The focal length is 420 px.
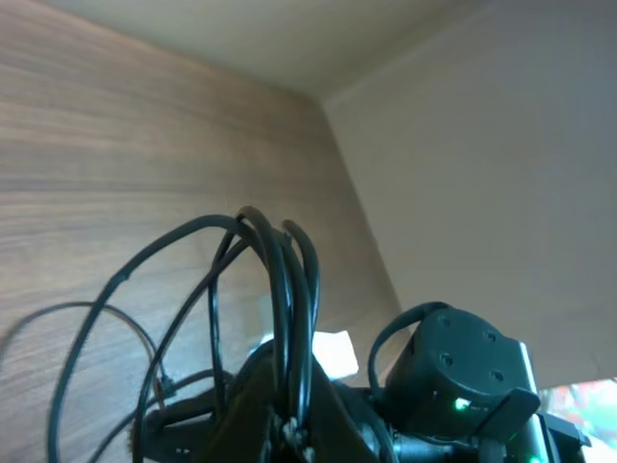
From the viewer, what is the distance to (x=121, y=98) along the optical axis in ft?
1.650

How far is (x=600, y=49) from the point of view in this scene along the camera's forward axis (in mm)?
778

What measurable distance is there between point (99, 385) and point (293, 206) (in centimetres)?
46.2

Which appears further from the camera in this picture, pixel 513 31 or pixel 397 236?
pixel 397 236

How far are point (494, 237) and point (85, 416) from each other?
813mm

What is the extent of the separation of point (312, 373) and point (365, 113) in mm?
981

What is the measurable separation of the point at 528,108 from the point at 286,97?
49.1 cm

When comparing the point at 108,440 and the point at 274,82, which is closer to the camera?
the point at 108,440

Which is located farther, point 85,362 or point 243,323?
point 243,323

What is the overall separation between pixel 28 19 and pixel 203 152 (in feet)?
0.821

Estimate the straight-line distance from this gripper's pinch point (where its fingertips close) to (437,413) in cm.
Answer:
16.1

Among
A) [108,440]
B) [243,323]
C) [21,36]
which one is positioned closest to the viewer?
[108,440]

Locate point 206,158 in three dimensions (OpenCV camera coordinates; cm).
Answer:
(-14.9, -10.5, 59.9)

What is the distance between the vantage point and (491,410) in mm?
218

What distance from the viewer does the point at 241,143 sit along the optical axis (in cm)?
68.9

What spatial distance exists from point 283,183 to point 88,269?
419 millimetres

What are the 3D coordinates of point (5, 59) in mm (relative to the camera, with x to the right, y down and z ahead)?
(-299, -169, 395)

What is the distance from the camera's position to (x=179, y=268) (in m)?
0.483

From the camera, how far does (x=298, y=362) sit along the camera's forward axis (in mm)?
79

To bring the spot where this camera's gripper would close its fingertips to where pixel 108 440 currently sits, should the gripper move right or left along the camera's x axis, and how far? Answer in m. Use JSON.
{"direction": "left", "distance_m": 0.168}

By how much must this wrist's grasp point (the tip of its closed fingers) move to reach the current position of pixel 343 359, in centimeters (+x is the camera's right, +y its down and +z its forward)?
(6.3, 18.3, 61.4)

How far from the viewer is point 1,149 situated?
36.1 centimetres

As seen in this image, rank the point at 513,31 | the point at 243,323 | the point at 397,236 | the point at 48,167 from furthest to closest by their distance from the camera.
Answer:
the point at 397,236 > the point at 513,31 > the point at 243,323 > the point at 48,167

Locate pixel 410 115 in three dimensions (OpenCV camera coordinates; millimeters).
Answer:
(230, -264, 956)

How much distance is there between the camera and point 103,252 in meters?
0.409

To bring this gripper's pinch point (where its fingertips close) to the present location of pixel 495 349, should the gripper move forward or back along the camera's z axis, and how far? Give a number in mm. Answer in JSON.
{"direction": "forward", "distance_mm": 135}

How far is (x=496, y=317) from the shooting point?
90.8cm
